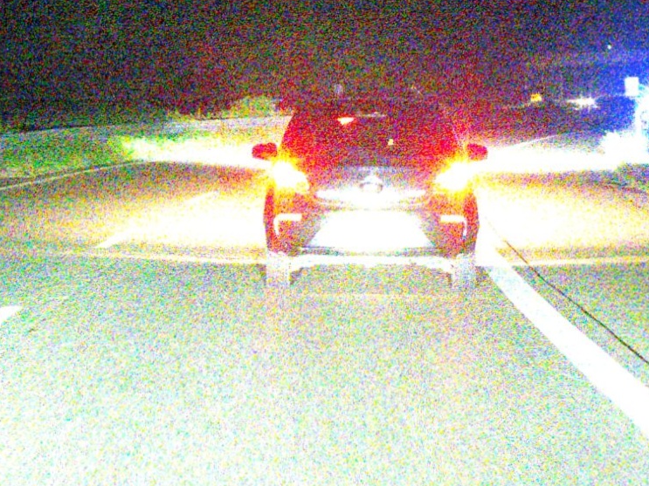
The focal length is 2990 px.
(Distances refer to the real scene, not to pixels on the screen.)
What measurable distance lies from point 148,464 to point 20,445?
2.70 feet

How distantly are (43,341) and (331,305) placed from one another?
340 cm

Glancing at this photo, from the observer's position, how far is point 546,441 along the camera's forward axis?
13069mm

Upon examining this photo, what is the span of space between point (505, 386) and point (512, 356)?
1.78 meters

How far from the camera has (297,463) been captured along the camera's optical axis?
12214mm

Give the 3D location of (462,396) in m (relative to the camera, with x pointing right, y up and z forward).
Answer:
(0.69, -0.76, 14.95)

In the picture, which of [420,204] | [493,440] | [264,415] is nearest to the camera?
[493,440]

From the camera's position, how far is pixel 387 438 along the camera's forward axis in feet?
43.0

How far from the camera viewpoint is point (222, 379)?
15707 mm

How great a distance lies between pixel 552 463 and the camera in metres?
12.3

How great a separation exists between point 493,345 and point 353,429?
452 cm

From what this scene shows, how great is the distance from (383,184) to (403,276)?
664 mm

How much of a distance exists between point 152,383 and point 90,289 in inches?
270

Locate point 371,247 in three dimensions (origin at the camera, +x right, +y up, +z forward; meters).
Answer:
(0.34, -0.03, 21.46)

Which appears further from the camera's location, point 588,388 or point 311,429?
point 588,388

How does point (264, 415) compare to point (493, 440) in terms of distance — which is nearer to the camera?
point (493, 440)

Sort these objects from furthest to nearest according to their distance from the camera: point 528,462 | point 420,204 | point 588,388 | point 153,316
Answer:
point 420,204
point 153,316
point 588,388
point 528,462

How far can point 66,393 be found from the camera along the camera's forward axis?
14.9m

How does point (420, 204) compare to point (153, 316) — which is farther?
point (420, 204)

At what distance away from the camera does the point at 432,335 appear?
18612 mm

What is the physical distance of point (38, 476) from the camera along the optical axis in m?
11.8

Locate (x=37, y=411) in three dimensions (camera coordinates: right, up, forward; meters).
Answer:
(-1.34, -0.78, 14.01)

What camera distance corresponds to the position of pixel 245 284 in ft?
76.2
